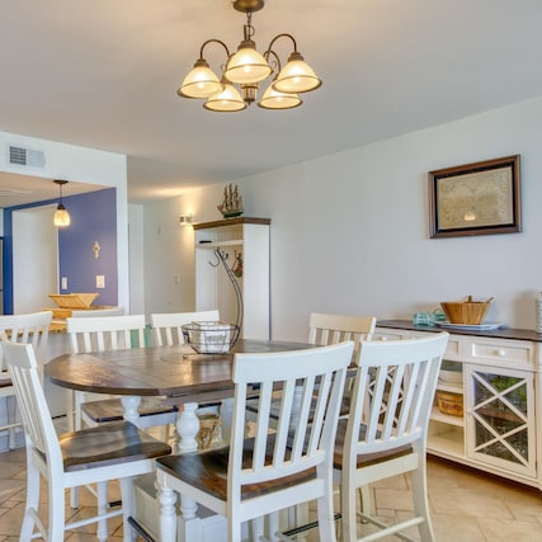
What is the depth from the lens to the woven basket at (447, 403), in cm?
313.1
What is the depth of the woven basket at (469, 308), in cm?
313.9
